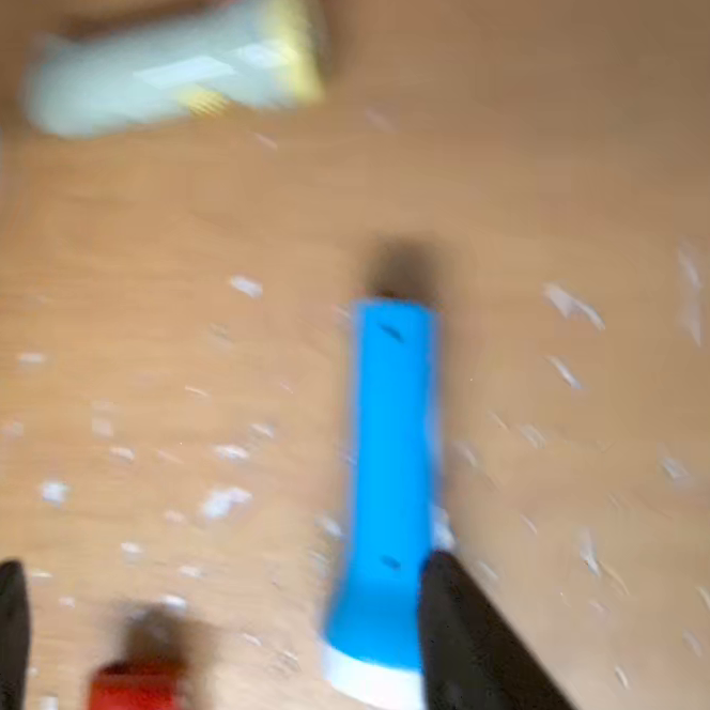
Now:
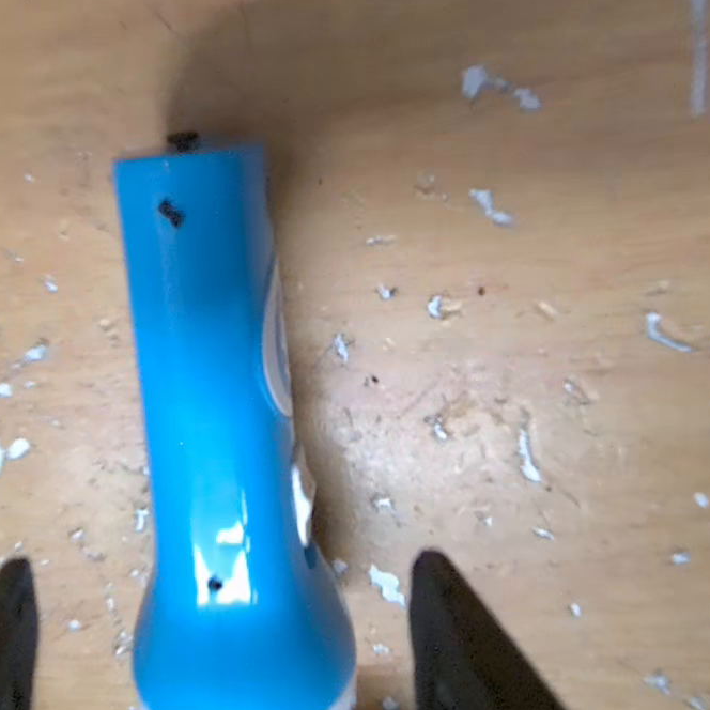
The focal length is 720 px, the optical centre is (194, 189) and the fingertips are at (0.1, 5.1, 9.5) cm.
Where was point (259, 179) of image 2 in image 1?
[434, 328]
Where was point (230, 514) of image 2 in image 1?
[402, 524]
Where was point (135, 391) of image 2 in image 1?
[332, 458]
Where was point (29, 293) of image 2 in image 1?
[268, 388]
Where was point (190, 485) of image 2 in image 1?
[379, 503]
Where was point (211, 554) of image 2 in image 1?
[390, 545]
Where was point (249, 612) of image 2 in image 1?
[406, 587]
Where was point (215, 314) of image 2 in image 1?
[407, 401]
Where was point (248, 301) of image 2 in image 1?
[425, 398]
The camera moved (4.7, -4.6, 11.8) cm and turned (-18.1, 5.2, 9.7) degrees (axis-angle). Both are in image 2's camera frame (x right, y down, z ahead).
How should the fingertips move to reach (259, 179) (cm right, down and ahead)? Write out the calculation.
Match in image 1: (434, 328)
Lens distortion: small, but non-square pixels can throw off triangulation
Depth ≈ 13.7 cm
Right of the camera = (x - centre x) · depth / focal length = (259 - 194) · 13.7 / 720 = 1.2 cm
Down from the camera = (y - centre y) · depth / focal length = (179 - 189) · 13.7 / 720 = -0.2 cm
Offset = (right, down, depth) - fingertips = (1.2, -0.2, 13.7) - (0.1, 5.1, 9.5) = (1.1, -5.3, 4.2) cm
Between the fingers? no
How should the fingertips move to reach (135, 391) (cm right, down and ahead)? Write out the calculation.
Match in image 1: (332, 458)
Lens distortion: small
With the camera's turn undone = (332, 458) rotated by (18.1, -5.2, -9.7) degrees = (281, 199)
Disparity in y = 199 - 391 = -192 px
Pixels from centre = 199 - 189 = 10 px
Depth = (focal length · move down - pixels from centre · move ahead) / disparity = (720 · (-4.6) - 10 · 11.8) / (-192) = (-3312 - 118) / (-192) = -3430 / (-192) = 17.9 cm
Right of the camera ≈ -1.5 cm
Down from the camera ≈ 4.7 cm
Offset = (right, down, depth) - fingertips = (-1.5, 4.7, 17.9) - (0.1, 5.1, 9.5) = (-1.6, -0.4, 8.4) cm
Between the fingers? no
